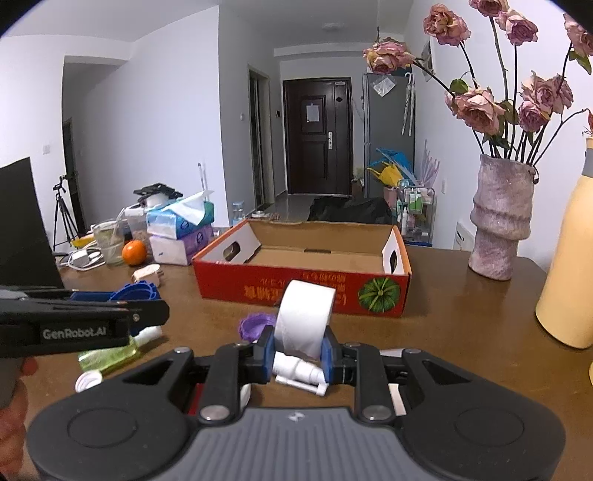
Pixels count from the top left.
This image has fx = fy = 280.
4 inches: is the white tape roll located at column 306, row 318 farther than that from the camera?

Yes

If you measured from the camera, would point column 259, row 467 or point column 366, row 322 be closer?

Point column 259, row 467

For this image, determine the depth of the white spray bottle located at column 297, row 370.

10.8 inches

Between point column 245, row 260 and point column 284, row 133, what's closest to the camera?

Point column 245, row 260

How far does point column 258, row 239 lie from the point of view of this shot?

24.8 inches

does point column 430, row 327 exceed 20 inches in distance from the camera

No

